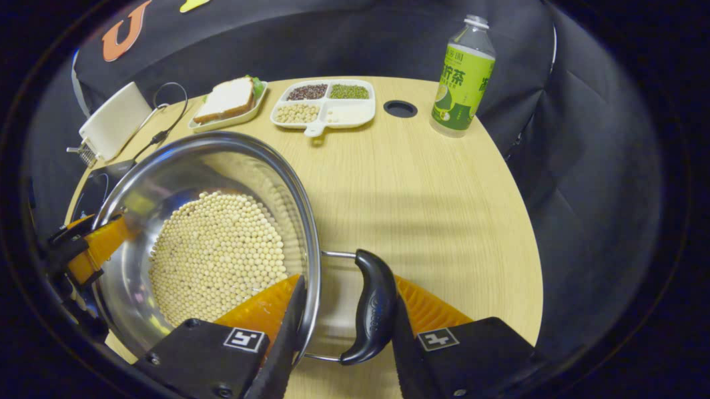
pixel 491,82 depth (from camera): 0.45 metres
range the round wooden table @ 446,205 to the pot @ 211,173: 0.26 metres
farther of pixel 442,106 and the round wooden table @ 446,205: pixel 442,106
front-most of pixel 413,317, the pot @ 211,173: pixel 413,317
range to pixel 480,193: 0.23 metres
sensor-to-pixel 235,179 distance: 0.20 metres
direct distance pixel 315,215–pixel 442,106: 0.23 metres
